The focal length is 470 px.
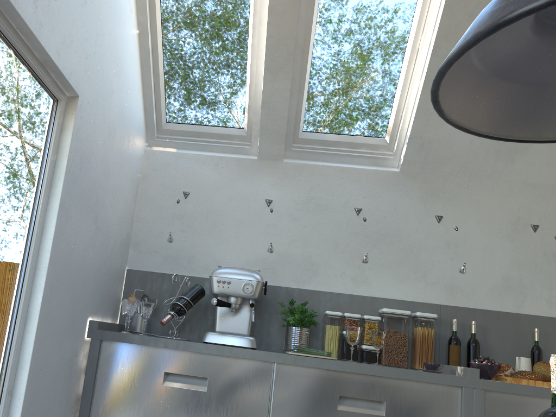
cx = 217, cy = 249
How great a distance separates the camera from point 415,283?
3.10m

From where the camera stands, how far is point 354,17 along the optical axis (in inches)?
114

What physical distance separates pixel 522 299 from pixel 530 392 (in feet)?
2.73

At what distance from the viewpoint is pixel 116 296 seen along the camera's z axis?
311 centimetres

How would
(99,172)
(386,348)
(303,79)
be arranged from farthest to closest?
(303,79) → (386,348) → (99,172)

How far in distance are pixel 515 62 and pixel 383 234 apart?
96.0 inches

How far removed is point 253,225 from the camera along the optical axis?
3264 mm

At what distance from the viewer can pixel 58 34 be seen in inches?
78.5

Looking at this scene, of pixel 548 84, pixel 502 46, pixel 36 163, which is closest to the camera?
pixel 502 46

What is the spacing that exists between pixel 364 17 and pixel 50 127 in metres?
2.01

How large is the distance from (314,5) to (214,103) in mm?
894

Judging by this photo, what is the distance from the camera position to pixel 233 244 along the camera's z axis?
3250mm

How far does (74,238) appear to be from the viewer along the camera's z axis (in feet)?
7.73

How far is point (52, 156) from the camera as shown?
2163mm

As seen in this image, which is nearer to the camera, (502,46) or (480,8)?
(502,46)

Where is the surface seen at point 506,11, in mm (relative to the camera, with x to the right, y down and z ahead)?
(366, -300, 601)

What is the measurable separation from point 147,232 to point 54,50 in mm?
1532

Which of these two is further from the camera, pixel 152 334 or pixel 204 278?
pixel 204 278

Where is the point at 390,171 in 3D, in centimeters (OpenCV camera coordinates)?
(118, -53, 326)

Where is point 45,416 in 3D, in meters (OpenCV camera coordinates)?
(-0.82, 0.78, 2.22)

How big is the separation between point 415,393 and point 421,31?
2116mm

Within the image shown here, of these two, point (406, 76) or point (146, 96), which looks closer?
point (406, 76)

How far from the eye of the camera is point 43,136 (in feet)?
6.87
